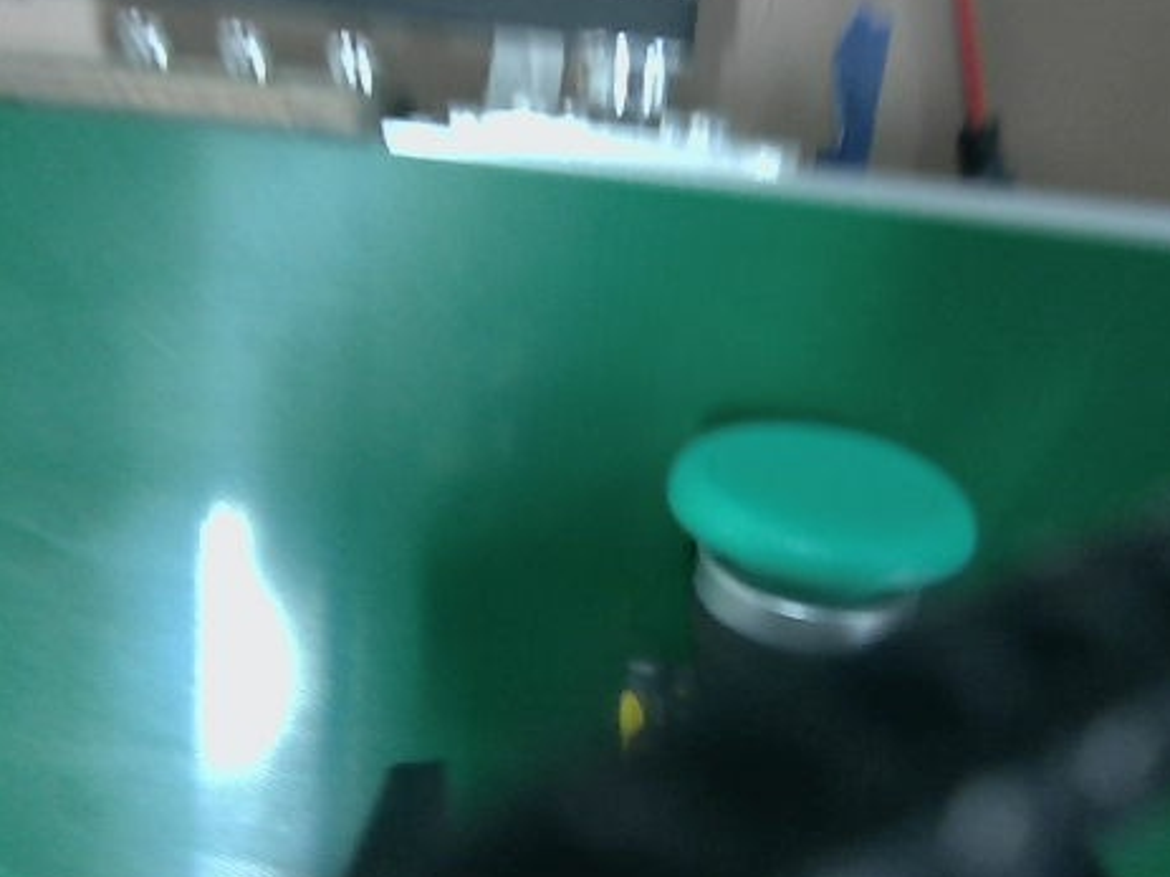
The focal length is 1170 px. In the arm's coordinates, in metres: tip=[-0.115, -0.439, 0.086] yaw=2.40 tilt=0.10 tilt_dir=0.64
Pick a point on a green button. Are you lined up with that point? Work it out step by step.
Green button: pixel (827, 511)
Spot straight below the gripper: (690, 747)
Gap right in the picture ≈ 0.018 m
Gap up in the picture ≈ 0.040 m
Picture right, in the arm's axes = (cos(yaw), sin(yaw)) = (cos(2.40), sin(2.40)) = (-0.737, 0.675)
Picture up, in the arm's axes = (-sin(yaw), cos(yaw)) = (-0.675, -0.737)
Move = gap right × picture right + gap up × picture up = 0.018 × (-0.737, 0.675) + 0.040 × (-0.675, -0.737) = (-0.040, -0.017) m
Target = tip + move = (-0.115, -0.439) + (-0.040, -0.017) = (-0.155, -0.456) m
Distance to move = √((-0.040)² + (-0.017)²) = 0.043 m
Lined up (within 0.02 m)? 0.043 ≥ 0.02, so no
